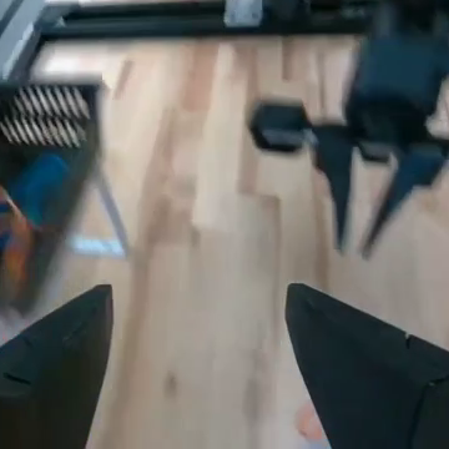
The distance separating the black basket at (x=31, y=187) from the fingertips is 20 centimetres.
